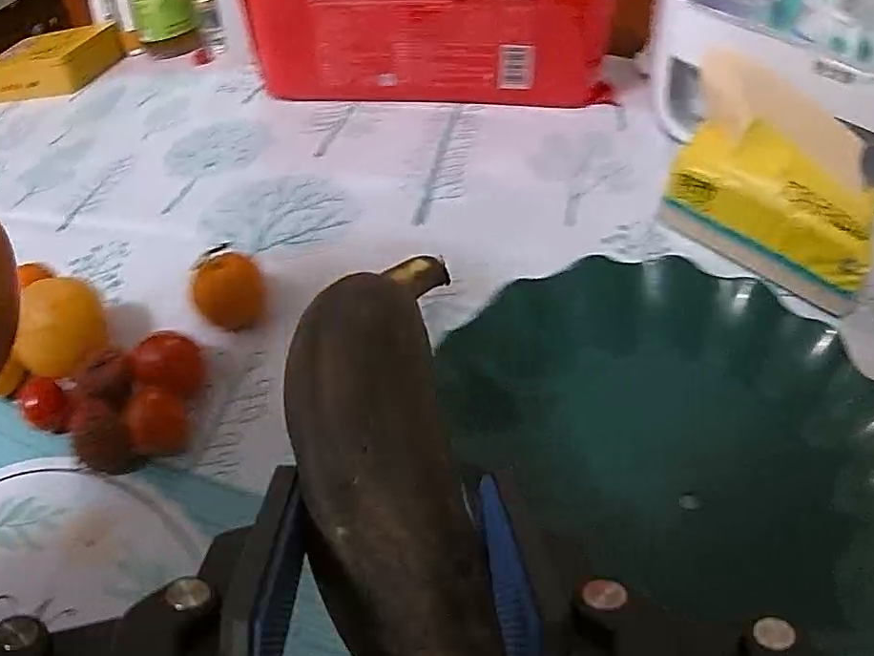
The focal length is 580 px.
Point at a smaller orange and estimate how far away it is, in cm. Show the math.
Position in the image: (224, 283)
Endpoints: (228, 250), (228, 328)
Apparent span = 328 - 250 = 78 px
Physical span ≈ 3.8 cm
Distance = focal length * physical span / apparent span = 580 * 3.8 / 78 = 28.3 cm
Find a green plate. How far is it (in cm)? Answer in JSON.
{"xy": [675, 421], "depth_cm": 23.3}
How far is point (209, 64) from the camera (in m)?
0.539
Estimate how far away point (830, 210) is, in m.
0.253
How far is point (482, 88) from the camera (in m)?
0.423
